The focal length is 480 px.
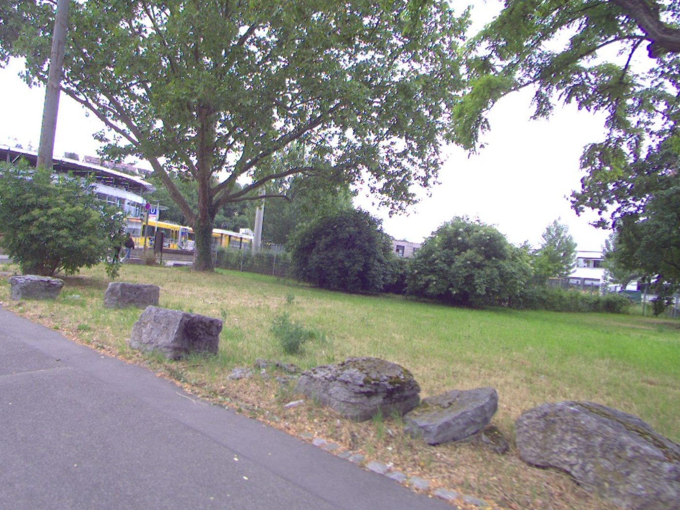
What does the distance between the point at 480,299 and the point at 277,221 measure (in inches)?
907

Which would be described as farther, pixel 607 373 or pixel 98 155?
pixel 98 155

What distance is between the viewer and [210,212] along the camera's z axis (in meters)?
21.1

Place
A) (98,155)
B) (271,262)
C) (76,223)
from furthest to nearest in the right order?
(271,262) → (98,155) → (76,223)

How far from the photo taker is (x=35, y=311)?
7.31 meters

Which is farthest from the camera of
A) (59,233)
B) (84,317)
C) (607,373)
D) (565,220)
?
(565,220)

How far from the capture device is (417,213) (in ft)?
75.8

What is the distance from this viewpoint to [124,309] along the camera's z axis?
8.63m

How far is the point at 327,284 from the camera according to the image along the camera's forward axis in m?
24.4

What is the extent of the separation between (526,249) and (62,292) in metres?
22.4

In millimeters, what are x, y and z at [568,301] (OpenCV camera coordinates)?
(13038, 2586, 28363)

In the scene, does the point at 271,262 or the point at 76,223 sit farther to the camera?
the point at 271,262

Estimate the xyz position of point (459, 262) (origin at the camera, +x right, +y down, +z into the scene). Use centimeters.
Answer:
(505, 30, 2086)

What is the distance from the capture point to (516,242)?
26.1 m

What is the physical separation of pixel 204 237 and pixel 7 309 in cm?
1386

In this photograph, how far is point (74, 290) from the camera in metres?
9.93

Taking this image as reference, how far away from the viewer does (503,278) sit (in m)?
20.5

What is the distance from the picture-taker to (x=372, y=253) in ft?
74.3

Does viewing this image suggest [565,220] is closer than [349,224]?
No

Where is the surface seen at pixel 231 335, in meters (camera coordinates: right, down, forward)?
(-1.66, 1.18, 7.13)

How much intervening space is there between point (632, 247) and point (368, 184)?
14.8 meters

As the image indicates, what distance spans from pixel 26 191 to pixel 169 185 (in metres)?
10.6

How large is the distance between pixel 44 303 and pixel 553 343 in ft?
34.5
